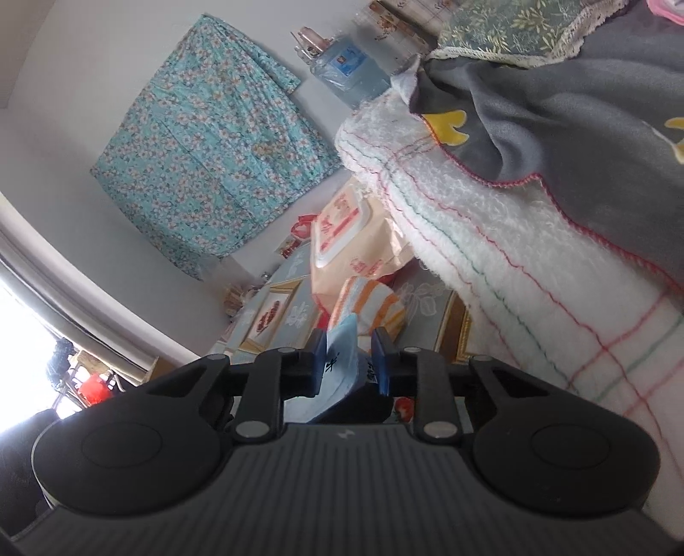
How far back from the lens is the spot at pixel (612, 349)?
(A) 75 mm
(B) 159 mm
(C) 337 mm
A
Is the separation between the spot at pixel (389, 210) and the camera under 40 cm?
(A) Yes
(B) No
A
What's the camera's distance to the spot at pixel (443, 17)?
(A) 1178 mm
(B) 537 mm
A
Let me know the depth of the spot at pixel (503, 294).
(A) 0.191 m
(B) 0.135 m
B
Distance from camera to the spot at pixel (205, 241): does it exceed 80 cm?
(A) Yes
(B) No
A
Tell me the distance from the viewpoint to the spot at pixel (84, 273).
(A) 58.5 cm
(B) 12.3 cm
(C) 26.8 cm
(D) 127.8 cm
D
